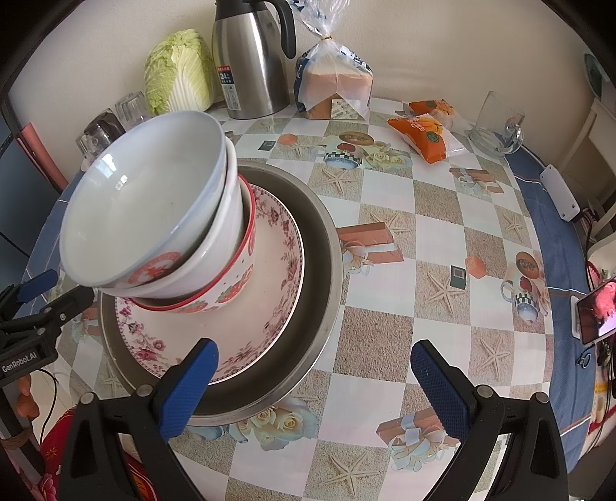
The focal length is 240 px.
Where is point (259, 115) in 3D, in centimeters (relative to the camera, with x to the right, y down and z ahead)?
(-9.8, -28.8, 35.8)

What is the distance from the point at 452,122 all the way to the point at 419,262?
0.311 metres

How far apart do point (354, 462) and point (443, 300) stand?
0.174 metres

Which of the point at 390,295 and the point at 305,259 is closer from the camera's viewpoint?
the point at 305,259

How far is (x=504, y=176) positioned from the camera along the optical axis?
28.8cm

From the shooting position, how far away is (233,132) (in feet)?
1.121

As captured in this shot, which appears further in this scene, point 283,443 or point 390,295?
point 390,295

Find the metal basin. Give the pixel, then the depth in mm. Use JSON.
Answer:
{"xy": [323, 270], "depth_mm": 163}

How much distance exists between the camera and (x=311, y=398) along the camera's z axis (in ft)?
0.587

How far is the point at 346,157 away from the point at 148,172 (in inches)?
10.02

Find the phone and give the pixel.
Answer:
(597, 312)

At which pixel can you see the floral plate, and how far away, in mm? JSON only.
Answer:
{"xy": [266, 308], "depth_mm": 177}

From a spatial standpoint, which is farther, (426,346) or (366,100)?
(366,100)

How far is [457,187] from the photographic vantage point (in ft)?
0.893

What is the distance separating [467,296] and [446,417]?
18.8cm

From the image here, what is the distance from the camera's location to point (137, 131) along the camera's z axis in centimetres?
10.4

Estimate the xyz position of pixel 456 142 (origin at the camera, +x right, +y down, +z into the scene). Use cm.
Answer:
(22.1, -19.8, 27.3)

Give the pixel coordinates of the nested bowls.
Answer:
(154,216)

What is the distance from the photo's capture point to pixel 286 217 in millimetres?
184

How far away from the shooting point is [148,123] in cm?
10.4

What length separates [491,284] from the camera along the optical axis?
0.697 feet
